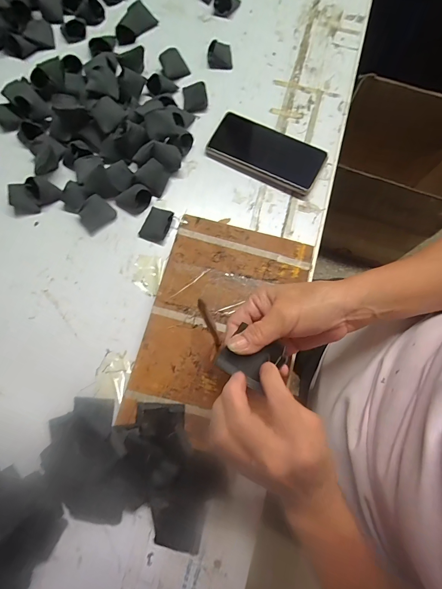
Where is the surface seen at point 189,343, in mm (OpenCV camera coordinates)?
(-37, 59, 375)

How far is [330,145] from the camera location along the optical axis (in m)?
0.46

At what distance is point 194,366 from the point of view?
1.206 ft

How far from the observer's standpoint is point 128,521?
33.7 centimetres

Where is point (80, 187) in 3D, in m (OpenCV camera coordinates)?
(-0.189, -0.145, 0.421)

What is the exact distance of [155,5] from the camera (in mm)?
541

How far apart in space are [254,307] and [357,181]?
0.71 m

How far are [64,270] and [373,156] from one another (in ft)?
3.61

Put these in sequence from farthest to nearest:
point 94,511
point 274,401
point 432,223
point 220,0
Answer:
point 432,223, point 220,0, point 94,511, point 274,401

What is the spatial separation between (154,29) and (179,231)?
377mm

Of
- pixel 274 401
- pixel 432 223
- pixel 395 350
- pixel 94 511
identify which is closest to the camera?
pixel 274 401

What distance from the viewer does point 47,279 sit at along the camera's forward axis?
0.41 m

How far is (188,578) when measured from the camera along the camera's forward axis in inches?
12.84

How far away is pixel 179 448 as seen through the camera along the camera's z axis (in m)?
0.34

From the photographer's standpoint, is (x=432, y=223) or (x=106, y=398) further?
(x=432, y=223)

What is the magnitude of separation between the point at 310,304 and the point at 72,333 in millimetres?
293

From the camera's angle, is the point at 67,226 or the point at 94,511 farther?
the point at 67,226

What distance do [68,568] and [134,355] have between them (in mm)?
225

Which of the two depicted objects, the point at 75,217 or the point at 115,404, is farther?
the point at 75,217

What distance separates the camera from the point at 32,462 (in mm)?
343

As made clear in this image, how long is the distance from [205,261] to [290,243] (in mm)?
114

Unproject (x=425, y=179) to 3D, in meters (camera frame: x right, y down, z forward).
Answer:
(0.684, -0.386, 1.045)

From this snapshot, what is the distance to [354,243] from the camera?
1113 mm
